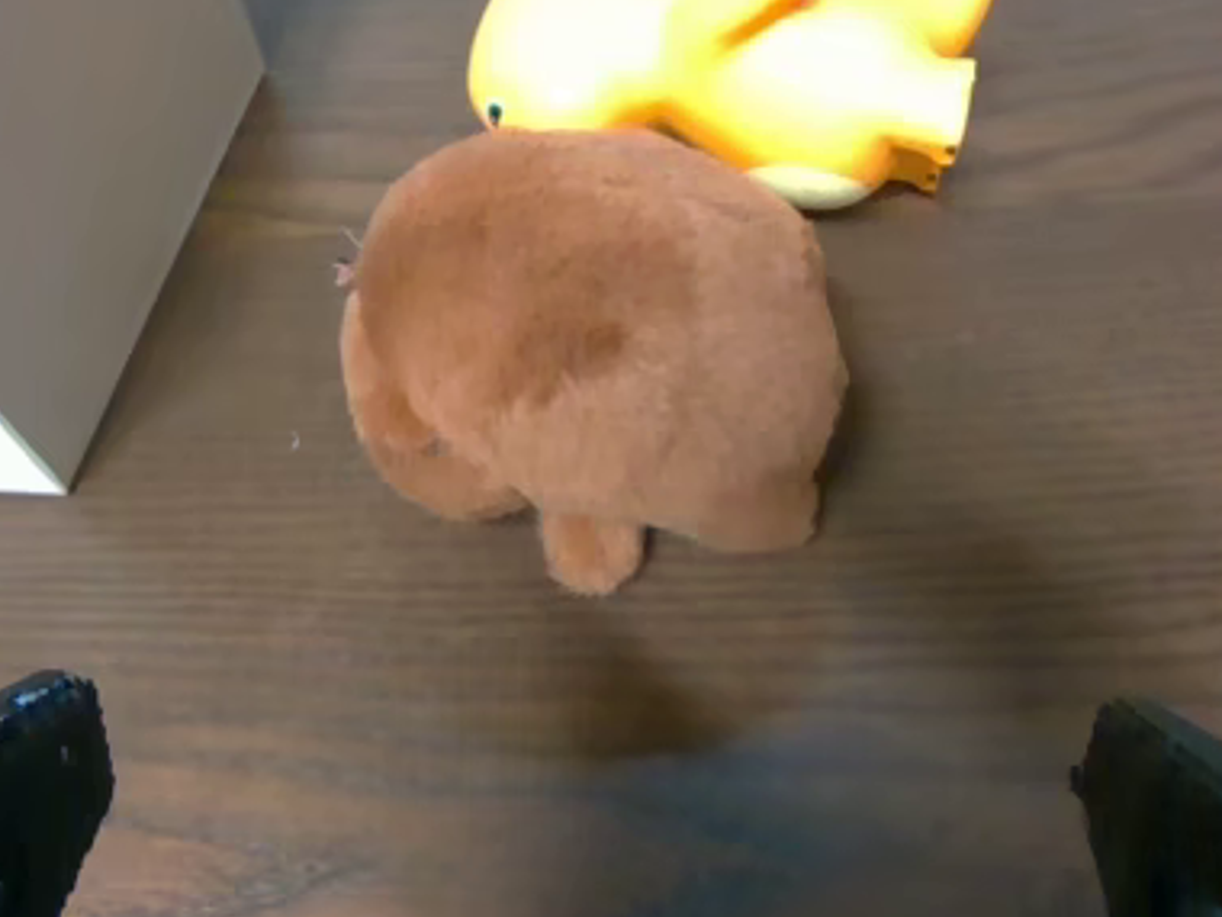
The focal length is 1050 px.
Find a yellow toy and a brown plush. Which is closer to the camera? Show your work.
Yellow toy: pixel (741, 53), depth ≈ 26.8 cm
Brown plush: pixel (596, 365), depth ≈ 18.9 cm
Comparison: 18.9 < 26.8
Closer: brown plush
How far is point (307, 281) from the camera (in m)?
0.306
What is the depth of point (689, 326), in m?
0.188
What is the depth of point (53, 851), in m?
0.088
